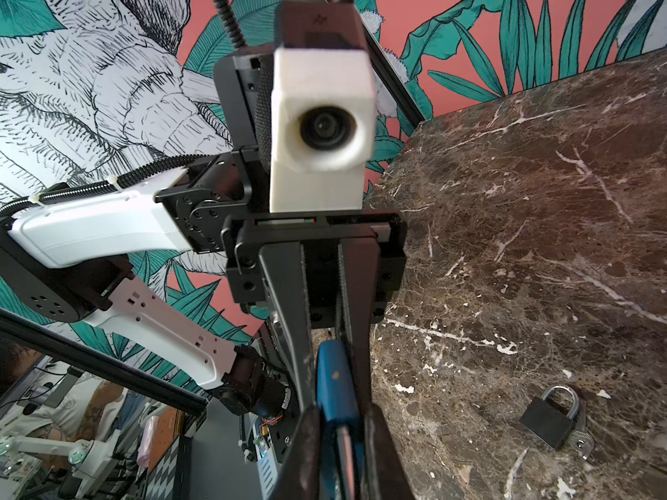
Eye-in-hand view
Looking at this photo, what's the depth of the spot at (445, 256) (m)? Use a full sentence. Seen from the camera, the spot at (445, 256) lies at a depth of 0.457 meters.
distance from camera to the spot at (184, 64) (m)? Use a full sentence. Looking through the camera, the spot at (184, 64) is about 0.639 meters away.
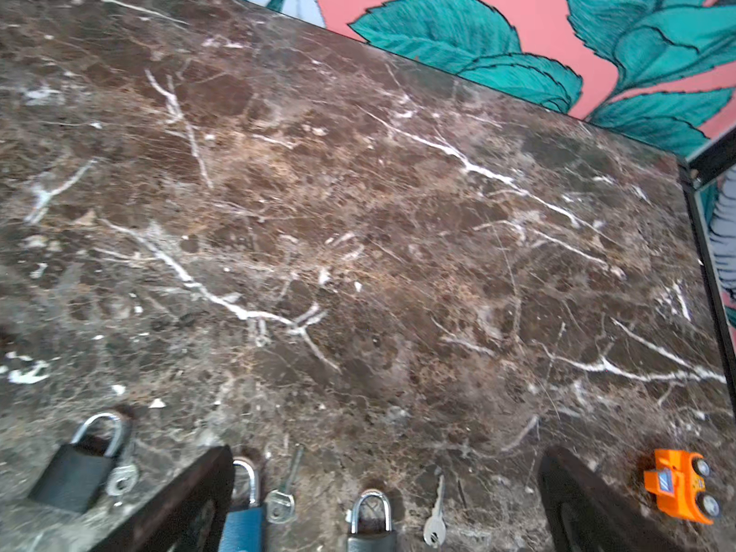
Looking at this photo, what's the depth of the spot at (286, 393) (m)? Use a full sentence. Seen from the camera, the spot at (286, 393) lies at a depth of 0.230 meters.
distance from camera to the spot at (225, 254) (m)? Use a full sentence. Looking through the camera, the spot at (225, 254) is about 0.272 meters away.
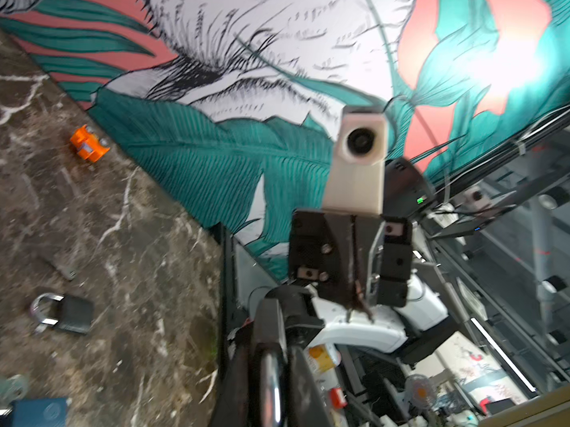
Looking at this photo, what's the depth of the spot at (372, 340) (m)? Use a full sentence. Seen from the camera, the spot at (372, 340) lies at a depth of 0.449 meters.
distance from camera to the spot at (197, 91) (m)? Use a full sentence. Looking through the camera, the spot at (197, 91) is about 0.514 meters away.
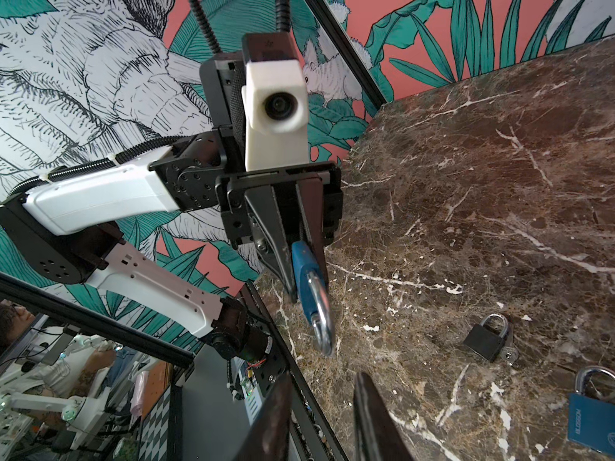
Looking at this photo, what's the depth of the spot at (451, 109) (m)? Use a full sentence. Seen from the camera, the spot at (451, 109) lies at a depth of 0.584 meters.
distance from camera to the spot at (148, 279) (m)? Use a full sentence. Looking through the camera, the spot at (148, 279) is about 0.409 meters away.
